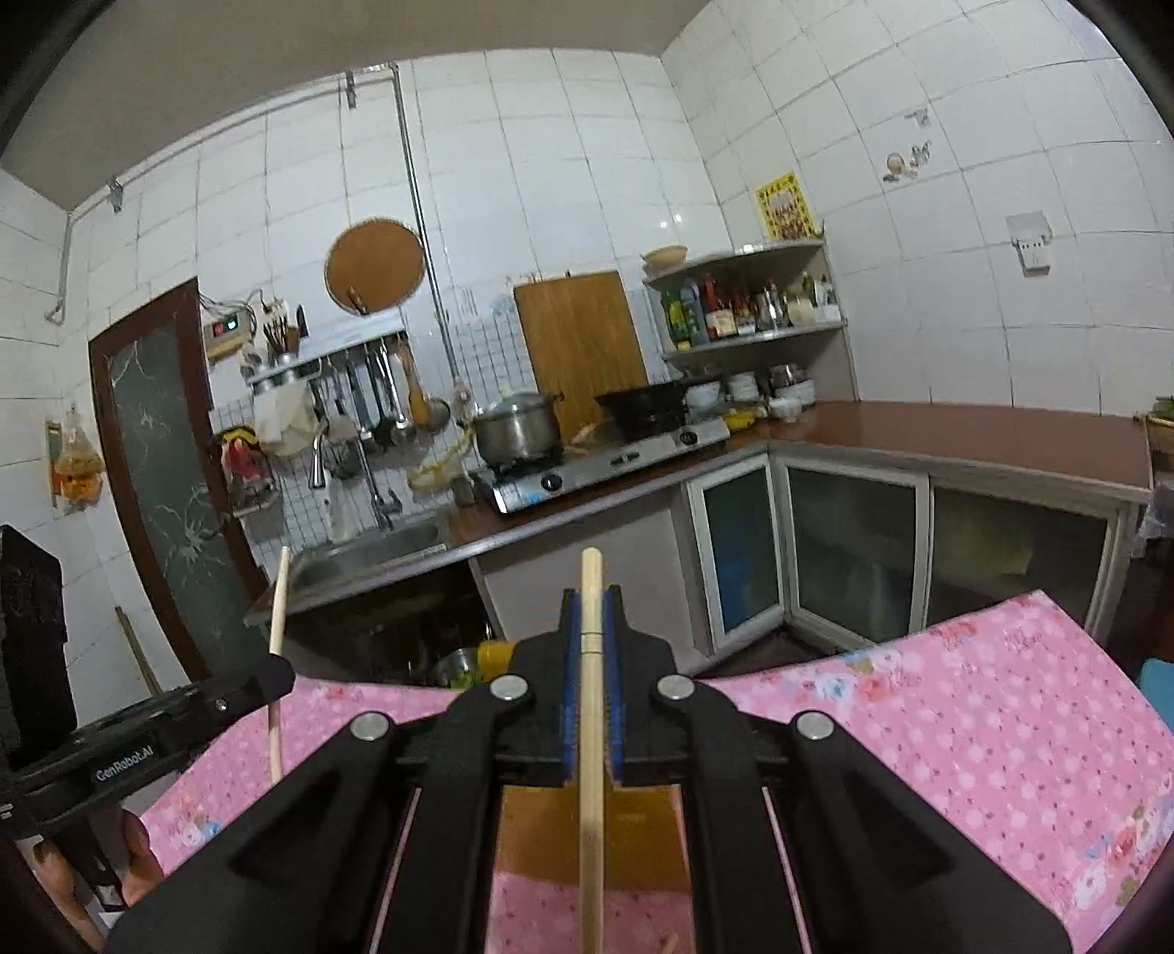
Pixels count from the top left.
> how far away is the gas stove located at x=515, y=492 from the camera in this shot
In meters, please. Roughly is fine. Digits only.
1.11
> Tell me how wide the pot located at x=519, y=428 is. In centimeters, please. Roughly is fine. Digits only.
23
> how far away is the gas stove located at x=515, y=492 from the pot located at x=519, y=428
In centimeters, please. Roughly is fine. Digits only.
20
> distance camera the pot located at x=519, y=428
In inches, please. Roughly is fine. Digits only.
48
